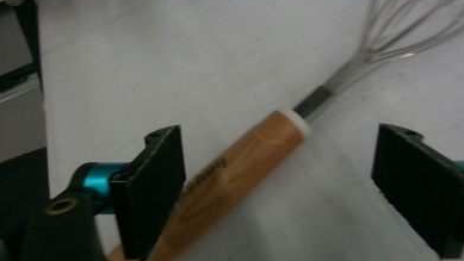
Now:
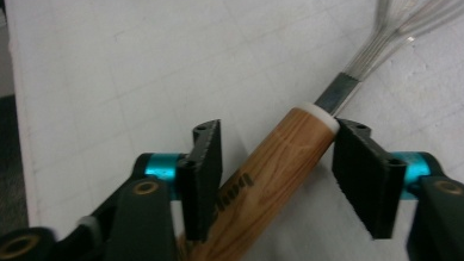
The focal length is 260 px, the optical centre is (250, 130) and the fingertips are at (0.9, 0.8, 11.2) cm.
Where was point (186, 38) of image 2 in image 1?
[193, 84]
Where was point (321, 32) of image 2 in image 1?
[312, 69]
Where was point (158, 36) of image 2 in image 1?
[168, 85]
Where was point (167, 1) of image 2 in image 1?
[176, 55]
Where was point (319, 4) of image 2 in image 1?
[308, 45]
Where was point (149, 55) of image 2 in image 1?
[161, 102]
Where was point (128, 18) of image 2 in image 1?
[143, 72]
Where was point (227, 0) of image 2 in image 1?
[228, 49]
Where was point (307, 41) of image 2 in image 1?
[300, 78]
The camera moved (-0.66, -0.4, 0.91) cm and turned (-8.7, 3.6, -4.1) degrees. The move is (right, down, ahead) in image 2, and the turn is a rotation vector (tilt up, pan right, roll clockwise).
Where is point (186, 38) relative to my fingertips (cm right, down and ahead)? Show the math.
Match in image 1: (193, 84)
Lens distortion: small
With the camera's turn undone = (193, 84) rotated by (8.7, -3.6, 4.1) degrees = (178, 36)
Parallax in x = 178 - 186 = -8 px, too small to triangulate
Estimated depth ≈ 13.6 cm
Right of the camera = (x - centre x) · depth / focal length = (186 - 250) · 13.6 / 260 = -3.3 cm
Down from the camera = (y - centre y) · depth / focal length = (38 - 130) · 13.6 / 260 = -4.8 cm
Offset = (right, down, depth) - fingertips = (-3.3, -4.8, 13.6) - (0.9, 0.8, 11.2) = (-4.2, -5.6, 2.4) cm
Between the fingers? no
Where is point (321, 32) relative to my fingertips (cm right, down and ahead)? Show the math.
Match in image 1: (312, 69)
Lens distortion: small
With the camera's turn undone = (312, 69) rotated by (8.7, -3.6, 4.1) degrees = (303, 31)
Parallax in x = 303 - 321 = -18 px
Pixels from centre = 303 - 250 = 53 px
Depth = (focal length · move right - pixels from centre · move ahead) / parallax = (260 · (-0.66) - 53 · 0.91) / (-18) = (-171.6 - 48.23) / (-18) = -219.83 / (-18) = 12.2 cm
Right of the camera = (x - centre x) · depth / focal length = (321 - 250) · 12.2 / 260 = 3.3 cm
Down from the camera = (y - centre y) · depth / focal length = (32 - 130) · 12.2 / 260 = -4.6 cm
Offset = (right, down, depth) - fingertips = (3.3, -4.6, 12.2) - (0.9, 0.8, 11.2) = (2.4, -5.4, 1.0) cm
Between the fingers? no
